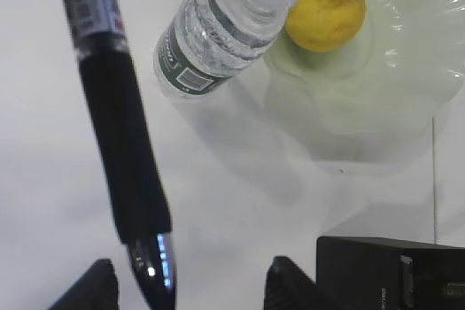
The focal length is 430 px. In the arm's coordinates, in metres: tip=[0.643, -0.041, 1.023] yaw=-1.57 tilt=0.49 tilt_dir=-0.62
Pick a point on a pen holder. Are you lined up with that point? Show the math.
Pen holder: at (396, 280)
Going straight down, the gripper lands at: (98, 201)
Gap right in the image ~ 0.189 m
Gap up in the image ~ -0.052 m
Image right, in the arm's axes = (cos(yaw), sin(yaw)) = (cos(-1.57), sin(-1.57)) = (0.001, -1.000)
Image up, in the arm's axes = (-sin(yaw), cos(yaw)) = (1.000, 0.001)
Move = gap right * image right + gap up * image up = 0.189 * (0.001, -1.000) + (-0.052) * (1.000, 0.001) = (-0.052, -0.189) m
New position = tip + move = (0.643, -0.041) + (-0.052, -0.189) = (0.591, -0.230) m
Length of the move = sqrt((-0.052)**2 + (-0.189)**2) = 0.196 m
Lined up (within 0.02 m)? 0.196 >= 0.02, so no
